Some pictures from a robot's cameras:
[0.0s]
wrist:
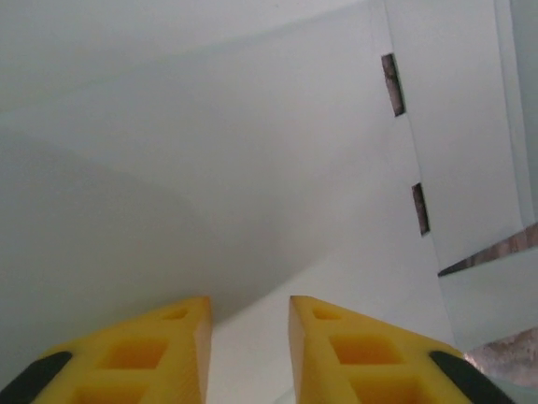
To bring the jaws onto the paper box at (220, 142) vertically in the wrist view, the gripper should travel 0.040 meters up.
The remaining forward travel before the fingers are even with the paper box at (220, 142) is 0.021 meters.
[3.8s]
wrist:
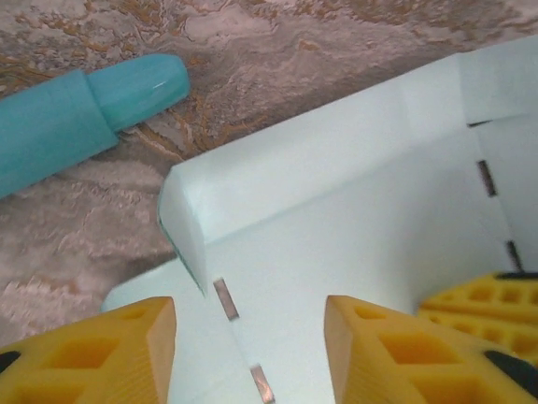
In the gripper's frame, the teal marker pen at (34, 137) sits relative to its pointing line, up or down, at 0.030 meters up.
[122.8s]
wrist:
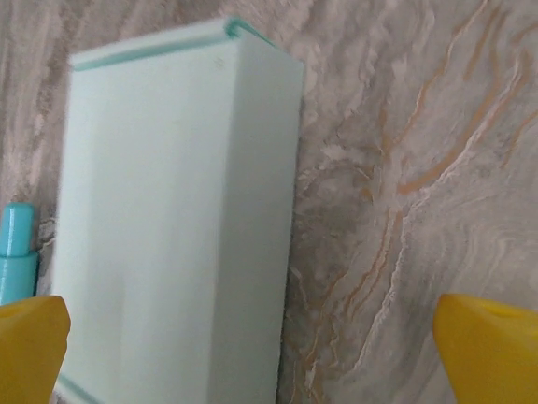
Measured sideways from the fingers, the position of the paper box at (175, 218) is 0.025 meters left.
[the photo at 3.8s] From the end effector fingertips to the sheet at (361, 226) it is 0.103 meters.
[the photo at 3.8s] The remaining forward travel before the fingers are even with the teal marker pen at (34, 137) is 0.053 meters.
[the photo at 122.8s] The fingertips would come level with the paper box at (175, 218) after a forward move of 0.038 meters.
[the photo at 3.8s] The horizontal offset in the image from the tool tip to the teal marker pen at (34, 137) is 0.076 meters left.
